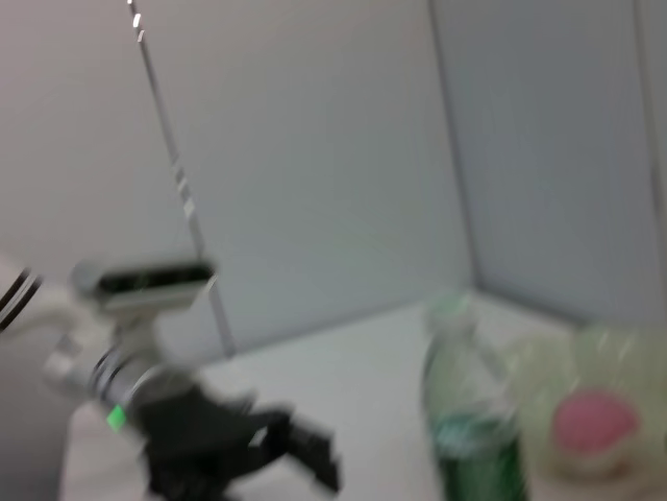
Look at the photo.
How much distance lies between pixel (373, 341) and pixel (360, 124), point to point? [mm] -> around 313 millimeters
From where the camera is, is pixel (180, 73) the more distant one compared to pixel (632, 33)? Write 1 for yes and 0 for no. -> 1
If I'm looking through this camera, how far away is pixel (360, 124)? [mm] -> around 905 millimeters
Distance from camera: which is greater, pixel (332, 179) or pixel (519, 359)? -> pixel (332, 179)
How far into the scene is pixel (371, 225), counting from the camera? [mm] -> around 940 millimeters
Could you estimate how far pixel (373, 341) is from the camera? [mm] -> around 810 millimeters
